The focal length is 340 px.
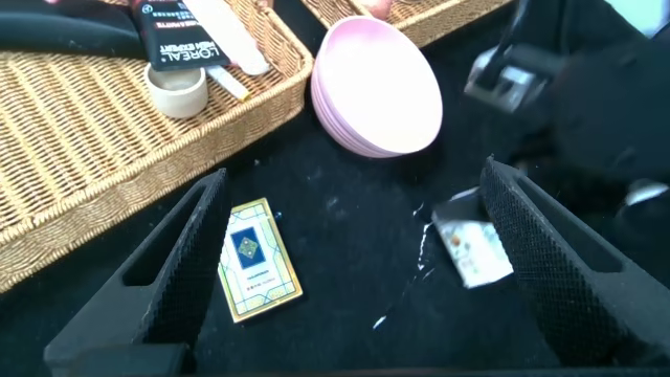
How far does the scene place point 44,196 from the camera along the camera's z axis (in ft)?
0.972

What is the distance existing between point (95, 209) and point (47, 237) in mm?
37

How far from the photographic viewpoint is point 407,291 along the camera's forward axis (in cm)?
33.1

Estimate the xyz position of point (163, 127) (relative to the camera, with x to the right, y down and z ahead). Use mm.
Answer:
(-169, -62, 345)

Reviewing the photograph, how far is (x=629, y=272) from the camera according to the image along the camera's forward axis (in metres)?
0.076

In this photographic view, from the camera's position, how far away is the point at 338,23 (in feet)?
1.050

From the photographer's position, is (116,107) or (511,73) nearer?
(511,73)

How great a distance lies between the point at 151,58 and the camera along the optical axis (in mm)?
311

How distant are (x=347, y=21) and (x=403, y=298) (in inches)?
10.81

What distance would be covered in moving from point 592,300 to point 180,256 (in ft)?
0.303

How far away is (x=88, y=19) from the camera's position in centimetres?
33.5

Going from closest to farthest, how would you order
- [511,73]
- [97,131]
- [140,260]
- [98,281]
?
1. [140,260]
2. [511,73]
3. [98,281]
4. [97,131]

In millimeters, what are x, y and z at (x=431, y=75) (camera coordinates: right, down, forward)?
(115, -124, 376)

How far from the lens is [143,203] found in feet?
1.022

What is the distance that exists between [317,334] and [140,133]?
25.9cm

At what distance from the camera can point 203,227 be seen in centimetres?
9.2

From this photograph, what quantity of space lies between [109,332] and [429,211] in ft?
1.139

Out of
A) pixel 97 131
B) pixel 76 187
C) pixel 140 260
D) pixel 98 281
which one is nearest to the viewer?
pixel 140 260

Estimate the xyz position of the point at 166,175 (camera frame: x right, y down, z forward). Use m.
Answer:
(-0.145, -0.011, 0.303)

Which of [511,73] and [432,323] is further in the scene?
[432,323]

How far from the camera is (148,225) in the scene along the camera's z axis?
1.016 feet

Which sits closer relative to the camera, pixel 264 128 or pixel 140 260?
pixel 140 260

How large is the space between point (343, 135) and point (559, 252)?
0.807 feet
